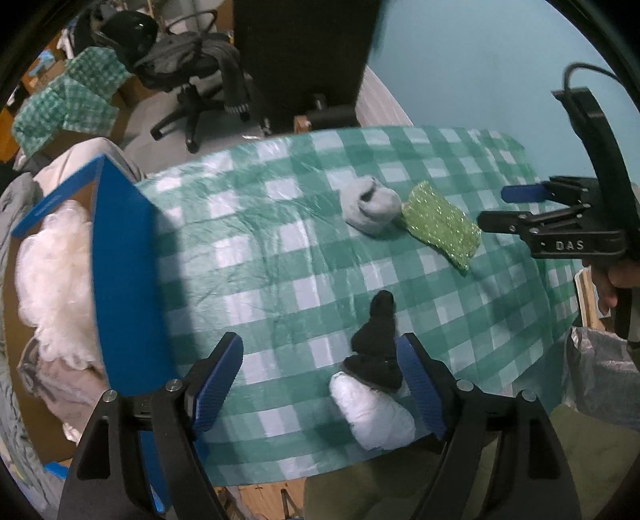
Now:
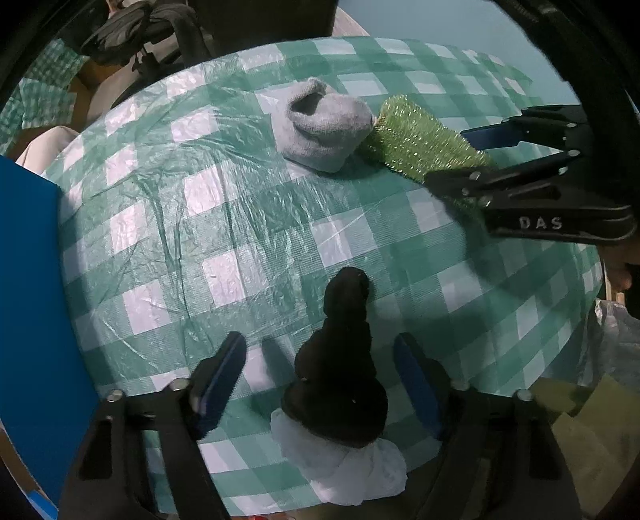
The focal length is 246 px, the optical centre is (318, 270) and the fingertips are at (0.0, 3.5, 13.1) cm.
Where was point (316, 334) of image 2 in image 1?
[364, 326]
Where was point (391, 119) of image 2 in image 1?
[414, 203]
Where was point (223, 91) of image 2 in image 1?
[302, 165]
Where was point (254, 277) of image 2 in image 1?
[326, 293]
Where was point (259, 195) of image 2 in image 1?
[331, 244]
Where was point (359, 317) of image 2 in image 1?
[390, 318]
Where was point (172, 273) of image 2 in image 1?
[270, 286]
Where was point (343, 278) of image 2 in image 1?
[381, 296]
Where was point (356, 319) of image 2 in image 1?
[388, 319]
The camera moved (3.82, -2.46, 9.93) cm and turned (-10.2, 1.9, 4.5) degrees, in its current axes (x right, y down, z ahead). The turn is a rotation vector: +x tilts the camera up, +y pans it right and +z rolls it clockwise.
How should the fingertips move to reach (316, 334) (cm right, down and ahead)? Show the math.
Match in image 1: (364, 326)
Lens distortion: small
Corrected for the turn = (364, 326) rotated by (10.2, -1.9, -4.5) degrees = (357, 278)
Shift in y = 278 - 334 = -56 px
Pixels from centre = 278 - 270 = 8 px
Depth = (focal length · move down - pixels from centre · move ahead) / shift = (246 · (-2.46) - 8 · 9.93) / (-56) = (-605.16 - 79.44) / (-56) = -684.6 / (-56) = 12.2 cm
Right of the camera = (x - centre x) · depth / focal length = (316 - 318) · 12.2 / 246 = -0.1 cm
Down from the camera = (y - centre y) · depth / focal length = (334 - 270) · 12.2 / 246 = 3.2 cm
Offset = (right, down, depth) - fingertips = (-0.1, 3.2, 12.2) - (0.0, 3.5, 13.1) = (-0.1, -0.3, -0.9) cm
Between the fingers? yes
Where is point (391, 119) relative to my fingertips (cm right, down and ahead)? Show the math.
Match in image 1: (414, 203)
Lens distortion: too large to triangulate
Estimated depth ≈ 14.0 cm
Right of the camera ≈ 5.0 cm
Down from the camera ≈ -10.3 cm
Offset = (right, down, depth) - fingertips = (5.0, -10.3, 14.0) - (0.0, 3.5, 13.1) = (5.0, -13.8, 0.9) cm
Between the fingers? no
